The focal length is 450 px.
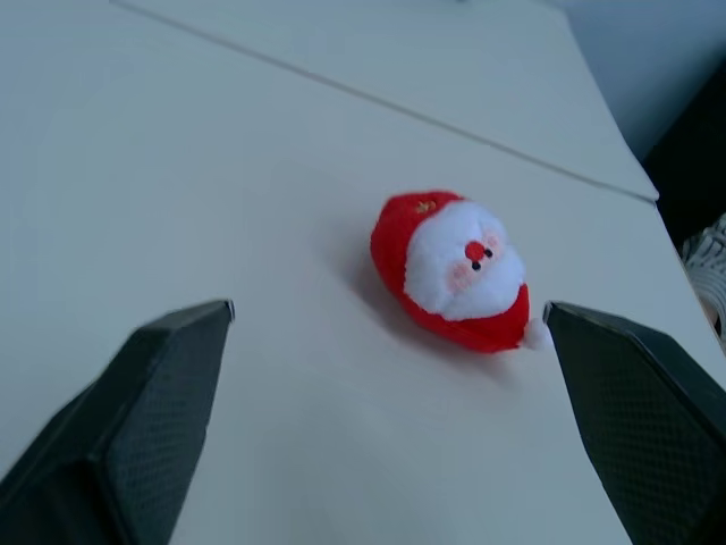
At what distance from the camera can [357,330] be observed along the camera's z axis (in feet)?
0.615

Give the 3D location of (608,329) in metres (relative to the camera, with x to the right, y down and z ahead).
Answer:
(0.044, 0.010, 0.078)

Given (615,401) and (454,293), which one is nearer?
(615,401)

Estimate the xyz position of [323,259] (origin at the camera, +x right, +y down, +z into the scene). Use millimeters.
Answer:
(-15, -6, 206)

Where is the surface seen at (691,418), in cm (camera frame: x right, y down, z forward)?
(4.5, 2.0, 5.9)

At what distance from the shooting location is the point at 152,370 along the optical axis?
0.064m

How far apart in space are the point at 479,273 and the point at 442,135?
173 mm

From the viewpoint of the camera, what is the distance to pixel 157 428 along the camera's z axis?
2.51 inches

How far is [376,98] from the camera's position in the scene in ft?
1.035

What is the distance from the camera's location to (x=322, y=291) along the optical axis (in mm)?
195

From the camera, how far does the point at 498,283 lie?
168 mm

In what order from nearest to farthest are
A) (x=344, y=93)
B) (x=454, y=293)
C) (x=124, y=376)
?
1. (x=124, y=376)
2. (x=454, y=293)
3. (x=344, y=93)

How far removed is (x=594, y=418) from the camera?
0.082 m

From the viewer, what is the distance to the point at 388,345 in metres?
0.187

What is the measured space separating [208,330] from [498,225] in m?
0.133

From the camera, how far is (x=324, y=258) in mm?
207

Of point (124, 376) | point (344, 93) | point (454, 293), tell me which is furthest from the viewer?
point (344, 93)

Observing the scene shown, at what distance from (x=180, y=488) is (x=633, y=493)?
0.074m

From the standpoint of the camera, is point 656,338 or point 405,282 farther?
point 405,282

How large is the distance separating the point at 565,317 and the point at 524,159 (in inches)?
10.25

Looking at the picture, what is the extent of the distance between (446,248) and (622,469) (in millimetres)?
105

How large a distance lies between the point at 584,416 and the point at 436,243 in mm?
94
